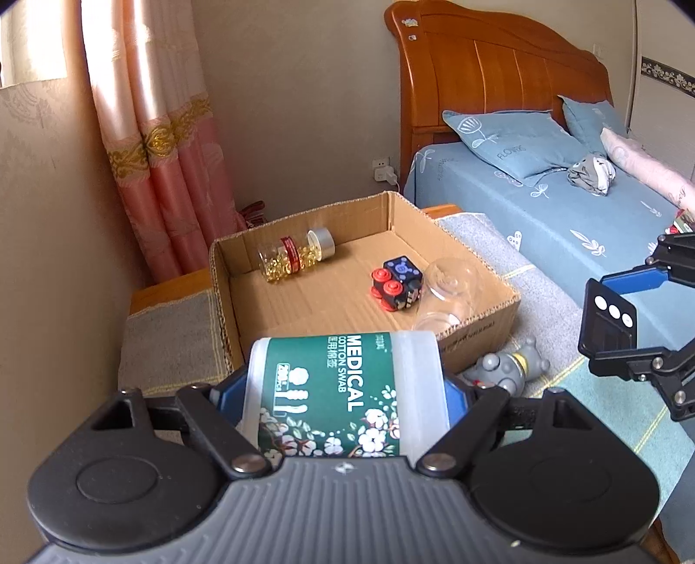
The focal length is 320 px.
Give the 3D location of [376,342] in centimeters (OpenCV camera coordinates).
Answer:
(1.3, 2.1, 13.2)

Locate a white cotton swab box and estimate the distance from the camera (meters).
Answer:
(343, 391), 0.118 meters

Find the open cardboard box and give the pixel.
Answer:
(474,330)

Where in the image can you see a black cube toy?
(398, 284)

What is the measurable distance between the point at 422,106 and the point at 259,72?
0.598 m

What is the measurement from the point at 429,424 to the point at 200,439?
0.254ft

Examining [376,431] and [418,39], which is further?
[418,39]

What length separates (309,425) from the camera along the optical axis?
0.110m

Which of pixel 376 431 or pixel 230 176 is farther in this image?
pixel 230 176

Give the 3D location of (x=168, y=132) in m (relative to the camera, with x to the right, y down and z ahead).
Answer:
(-0.269, -0.243, 0.399)

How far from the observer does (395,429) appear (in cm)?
10.7

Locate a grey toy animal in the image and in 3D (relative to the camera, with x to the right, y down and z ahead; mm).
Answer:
[506,367], at (141, 65, 250)

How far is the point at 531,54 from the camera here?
103.8 cm

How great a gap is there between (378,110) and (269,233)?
3.379 feet

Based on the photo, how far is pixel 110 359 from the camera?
1.069ft

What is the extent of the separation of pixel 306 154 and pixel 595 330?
120.1 centimetres

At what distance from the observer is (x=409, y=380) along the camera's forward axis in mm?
120

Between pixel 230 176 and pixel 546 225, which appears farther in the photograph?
pixel 230 176

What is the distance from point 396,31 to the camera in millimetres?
886

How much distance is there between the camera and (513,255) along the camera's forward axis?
0.429 meters

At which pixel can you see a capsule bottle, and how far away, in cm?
(296, 258), 37.5 cm

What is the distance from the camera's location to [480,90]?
105.2cm

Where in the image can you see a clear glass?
[448, 295]
